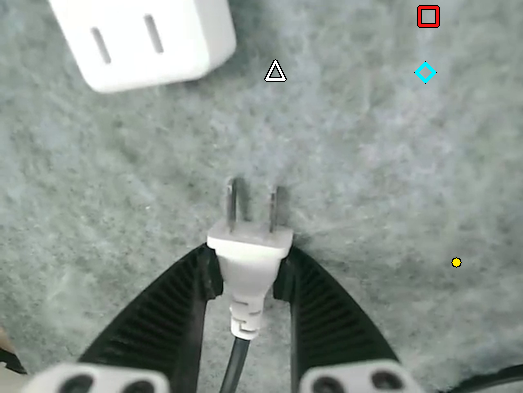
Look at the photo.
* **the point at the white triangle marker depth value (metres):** 0.082
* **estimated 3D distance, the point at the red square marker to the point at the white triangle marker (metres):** 0.032
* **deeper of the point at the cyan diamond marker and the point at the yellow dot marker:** point at the yellow dot marker
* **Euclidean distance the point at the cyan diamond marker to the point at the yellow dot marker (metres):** 0.052
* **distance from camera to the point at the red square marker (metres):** 0.069
